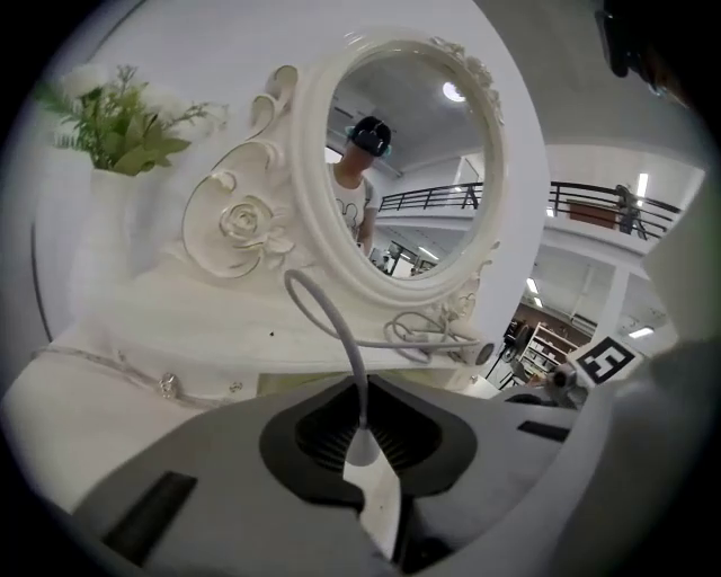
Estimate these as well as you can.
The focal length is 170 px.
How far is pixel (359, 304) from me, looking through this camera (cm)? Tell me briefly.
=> I'd estimate 29.4 centimeters.
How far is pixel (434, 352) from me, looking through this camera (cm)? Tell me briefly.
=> I'd estimate 29.2 centimeters.
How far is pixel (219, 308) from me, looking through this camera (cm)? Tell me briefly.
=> I'd estimate 16.1 centimeters.
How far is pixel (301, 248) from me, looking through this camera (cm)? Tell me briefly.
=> I'd estimate 23.0 centimeters.
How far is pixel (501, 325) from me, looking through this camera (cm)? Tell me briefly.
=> I'd estimate 77.4 centimeters.
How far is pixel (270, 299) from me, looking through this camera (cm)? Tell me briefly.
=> I'd estimate 22.9 centimeters.
